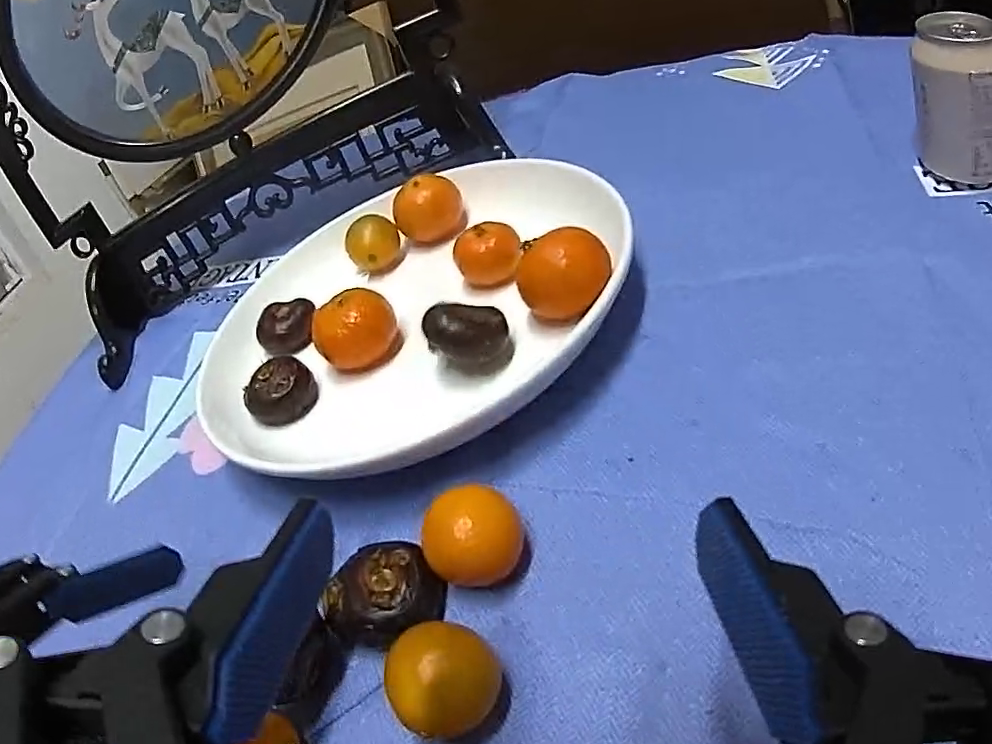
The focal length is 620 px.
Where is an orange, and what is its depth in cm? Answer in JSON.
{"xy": [470, 537], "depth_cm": 19.7}
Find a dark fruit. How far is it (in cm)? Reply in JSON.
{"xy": [281, 392], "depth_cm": 29.6}
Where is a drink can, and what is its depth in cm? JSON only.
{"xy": [959, 49], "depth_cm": 22.8}
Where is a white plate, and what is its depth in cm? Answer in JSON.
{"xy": [409, 410], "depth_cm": 28.7}
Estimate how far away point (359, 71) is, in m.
1.15
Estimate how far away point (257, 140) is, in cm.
131.0
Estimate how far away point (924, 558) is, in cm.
15.5
